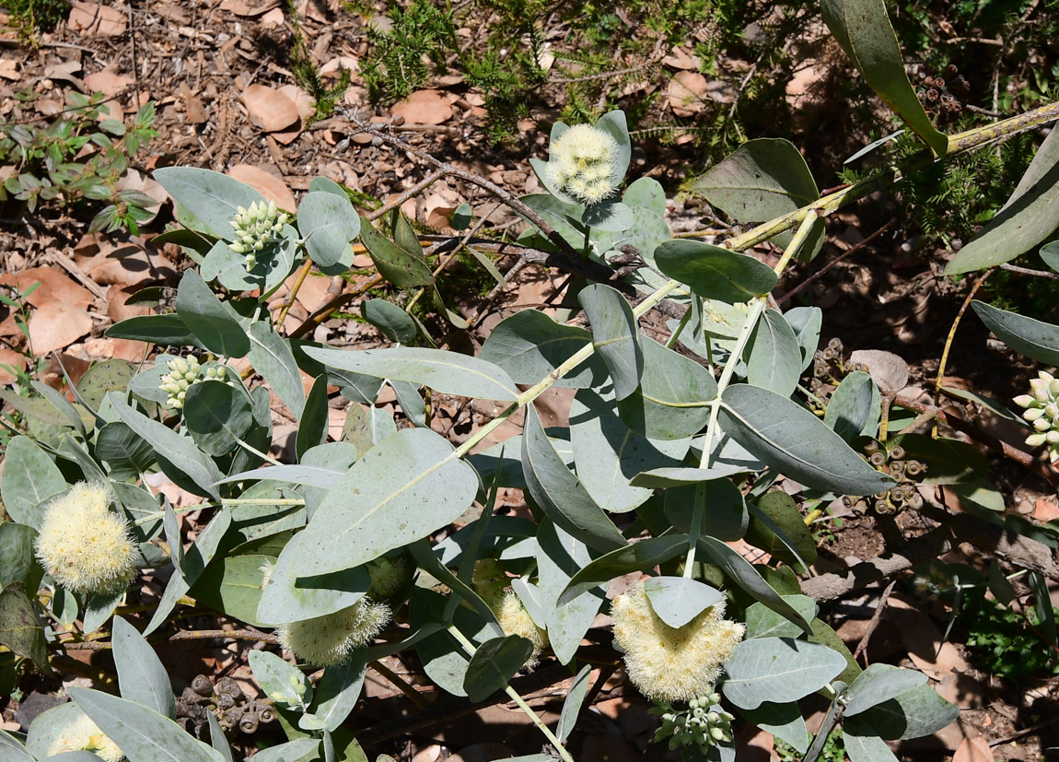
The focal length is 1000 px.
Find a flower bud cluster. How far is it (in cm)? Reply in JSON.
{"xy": [693, 724], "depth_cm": 50.6}
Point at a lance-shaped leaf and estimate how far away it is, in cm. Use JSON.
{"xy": [424, 369], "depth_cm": 46.9}
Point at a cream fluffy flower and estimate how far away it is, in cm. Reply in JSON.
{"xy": [671, 648], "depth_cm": 46.3}
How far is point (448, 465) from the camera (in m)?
0.475
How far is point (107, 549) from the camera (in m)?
0.541
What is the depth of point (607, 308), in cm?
46.0
